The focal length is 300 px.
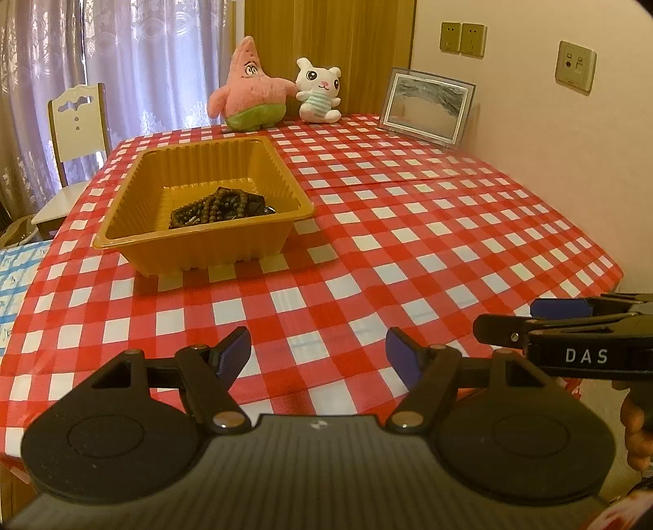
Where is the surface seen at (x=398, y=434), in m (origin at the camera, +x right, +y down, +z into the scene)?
(0.017, 0.038, 0.055)

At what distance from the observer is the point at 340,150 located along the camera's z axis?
591mm

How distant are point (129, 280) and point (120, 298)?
0.086 feet

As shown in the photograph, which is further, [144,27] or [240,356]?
[144,27]

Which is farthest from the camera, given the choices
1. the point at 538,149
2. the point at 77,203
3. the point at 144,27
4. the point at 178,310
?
the point at 144,27

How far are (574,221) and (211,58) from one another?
1.639m

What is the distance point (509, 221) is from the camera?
1.322 feet

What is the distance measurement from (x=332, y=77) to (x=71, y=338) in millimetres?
785

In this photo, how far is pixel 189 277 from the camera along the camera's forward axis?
11.33 inches

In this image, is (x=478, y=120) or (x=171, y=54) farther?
(x=171, y=54)

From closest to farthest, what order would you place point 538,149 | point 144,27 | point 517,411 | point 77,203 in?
point 517,411 < point 77,203 < point 538,149 < point 144,27

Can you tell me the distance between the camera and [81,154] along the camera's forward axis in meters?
1.189

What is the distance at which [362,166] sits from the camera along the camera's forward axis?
1.728 feet

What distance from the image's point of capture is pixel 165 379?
86mm

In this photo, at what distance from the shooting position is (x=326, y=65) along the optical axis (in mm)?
734

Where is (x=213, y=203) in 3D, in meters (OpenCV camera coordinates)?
(-0.122, -0.063, 0.336)

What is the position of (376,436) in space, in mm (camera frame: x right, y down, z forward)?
(12, 37, 54)

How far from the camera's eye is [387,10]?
656mm

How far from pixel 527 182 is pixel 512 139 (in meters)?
0.102

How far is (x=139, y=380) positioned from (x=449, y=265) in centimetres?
31.8

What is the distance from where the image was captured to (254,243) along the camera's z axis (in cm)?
29.3

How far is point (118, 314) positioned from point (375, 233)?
11.72 inches

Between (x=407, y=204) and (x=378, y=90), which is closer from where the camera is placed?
(x=407, y=204)
